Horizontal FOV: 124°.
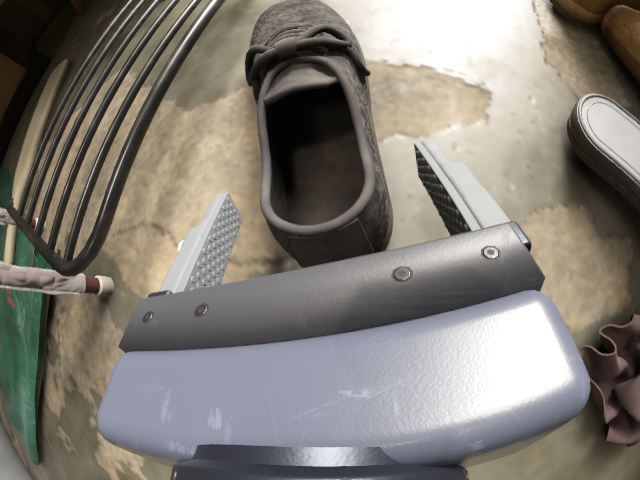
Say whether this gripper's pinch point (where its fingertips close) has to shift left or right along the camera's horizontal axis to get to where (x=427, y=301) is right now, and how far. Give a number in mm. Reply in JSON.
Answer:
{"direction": "right", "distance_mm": 20}

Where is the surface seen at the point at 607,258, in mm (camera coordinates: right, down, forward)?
(232, 15, 159)

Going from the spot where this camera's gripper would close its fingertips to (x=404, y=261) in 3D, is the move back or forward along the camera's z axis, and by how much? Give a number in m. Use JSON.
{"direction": "back", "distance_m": 0.089}

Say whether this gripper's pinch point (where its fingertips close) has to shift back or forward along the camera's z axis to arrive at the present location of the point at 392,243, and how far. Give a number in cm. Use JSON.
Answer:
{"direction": "forward", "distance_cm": 5.0}

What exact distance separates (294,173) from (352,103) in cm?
7.1

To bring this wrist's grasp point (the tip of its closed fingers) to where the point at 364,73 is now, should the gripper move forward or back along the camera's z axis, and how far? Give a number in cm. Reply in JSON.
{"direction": "forward", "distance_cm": 2.5}

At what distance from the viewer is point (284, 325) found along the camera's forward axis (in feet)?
0.20

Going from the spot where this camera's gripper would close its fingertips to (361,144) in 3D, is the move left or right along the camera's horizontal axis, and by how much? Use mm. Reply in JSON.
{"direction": "right", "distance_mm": 20}

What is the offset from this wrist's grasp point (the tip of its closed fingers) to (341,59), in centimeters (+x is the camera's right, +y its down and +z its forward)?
(1.2, -8.0, 0.4)

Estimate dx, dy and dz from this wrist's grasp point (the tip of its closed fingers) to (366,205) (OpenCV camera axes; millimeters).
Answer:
(19, 16, -28)

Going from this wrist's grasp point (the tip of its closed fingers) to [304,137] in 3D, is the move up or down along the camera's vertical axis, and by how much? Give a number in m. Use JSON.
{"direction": "up", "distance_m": 0.044}

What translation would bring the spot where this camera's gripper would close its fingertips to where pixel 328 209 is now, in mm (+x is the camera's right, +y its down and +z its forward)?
(5, 11, 37)

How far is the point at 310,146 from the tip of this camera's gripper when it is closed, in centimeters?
6.2

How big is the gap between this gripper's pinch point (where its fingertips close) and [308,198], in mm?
43

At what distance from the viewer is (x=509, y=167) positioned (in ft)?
0.63

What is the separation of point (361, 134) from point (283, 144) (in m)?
0.08

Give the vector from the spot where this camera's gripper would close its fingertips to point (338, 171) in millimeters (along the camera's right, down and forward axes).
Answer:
(11, -15, 40)

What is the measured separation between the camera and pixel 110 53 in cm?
35.8

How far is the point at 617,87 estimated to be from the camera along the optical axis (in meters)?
0.17

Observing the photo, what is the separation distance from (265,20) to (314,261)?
223 millimetres
